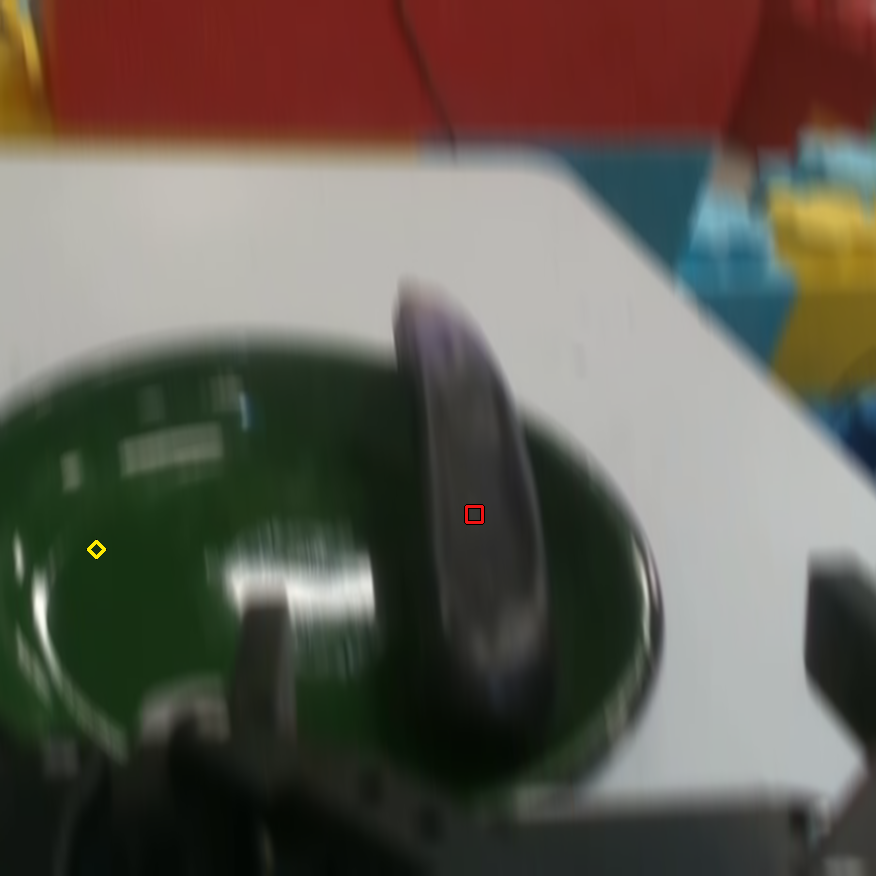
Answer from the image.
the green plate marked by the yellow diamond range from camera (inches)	14.8
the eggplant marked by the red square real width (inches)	1.4
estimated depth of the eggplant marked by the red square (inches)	13.9
